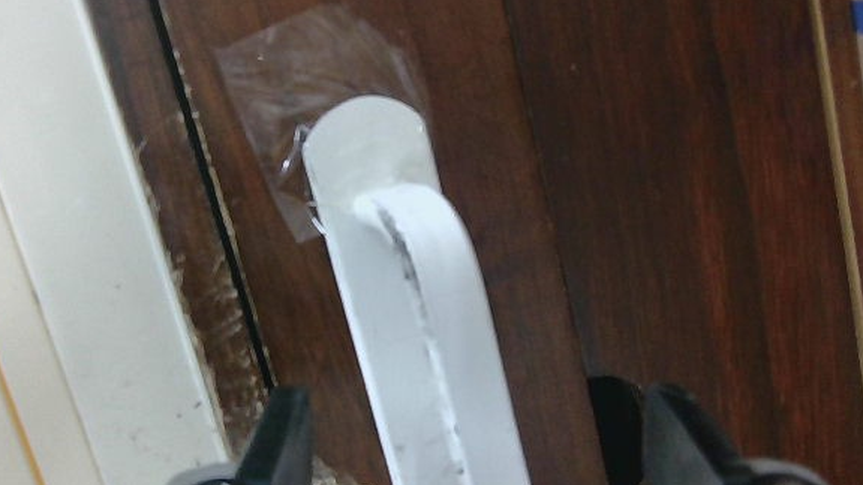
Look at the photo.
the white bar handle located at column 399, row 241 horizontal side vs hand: left
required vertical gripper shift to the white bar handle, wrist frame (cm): up: 4.0
